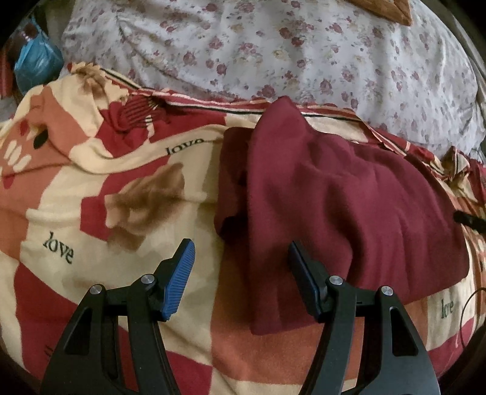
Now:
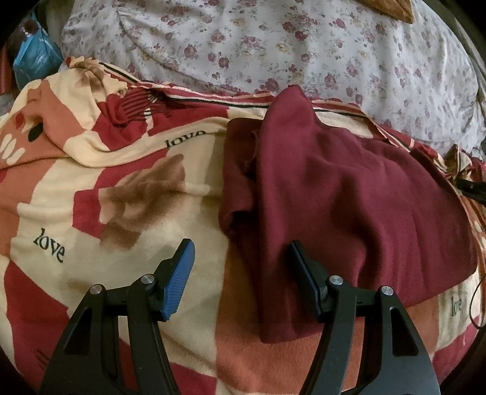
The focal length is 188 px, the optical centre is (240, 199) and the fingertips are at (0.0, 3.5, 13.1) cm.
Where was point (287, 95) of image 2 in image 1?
[277, 106]
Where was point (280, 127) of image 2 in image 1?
[270, 137]
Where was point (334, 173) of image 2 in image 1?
[324, 180]
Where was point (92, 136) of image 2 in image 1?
[96, 143]
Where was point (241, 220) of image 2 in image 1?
[234, 224]
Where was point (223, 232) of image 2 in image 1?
[219, 236]
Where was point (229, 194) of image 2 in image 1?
[224, 200]
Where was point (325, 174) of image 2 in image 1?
[315, 180]
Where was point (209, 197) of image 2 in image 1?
[205, 204]
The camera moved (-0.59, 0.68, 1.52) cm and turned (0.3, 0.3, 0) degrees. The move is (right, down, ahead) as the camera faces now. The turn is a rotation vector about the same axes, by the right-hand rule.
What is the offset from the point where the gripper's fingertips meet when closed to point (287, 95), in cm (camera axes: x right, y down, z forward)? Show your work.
In image 1: (277, 106)
Lens distortion: too large to triangulate
Depth ≈ 16.6 cm
Right of the camera ≈ 4.7 cm
Down from the camera ≈ -10.6 cm
Offset = (right, down, depth) - fingertips = (4.7, -10.6, 16.6) - (0.0, 3.5, 13.1) = (4.7, -14.1, 3.5) cm
If I closed now, would that point be between the fingertips? no
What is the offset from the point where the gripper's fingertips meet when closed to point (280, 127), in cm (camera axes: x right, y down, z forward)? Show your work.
In image 1: (270, 137)
Lens distortion: too large to triangulate
Depth ≈ 15.7 cm
Right of the camera ≈ 3.5 cm
Down from the camera ≈ -6.5 cm
Offset = (right, down, depth) - fingertips = (3.5, -6.5, 15.7) - (0.0, 3.5, 13.1) = (3.5, -10.0, 2.6) cm
If I closed now, would that point be between the fingertips? no
